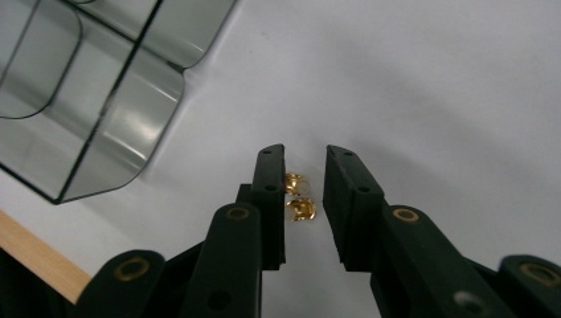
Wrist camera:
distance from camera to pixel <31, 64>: 14 cm.
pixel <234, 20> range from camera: 13 cm.
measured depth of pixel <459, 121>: 12 cm.
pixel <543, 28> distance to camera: 12 cm.
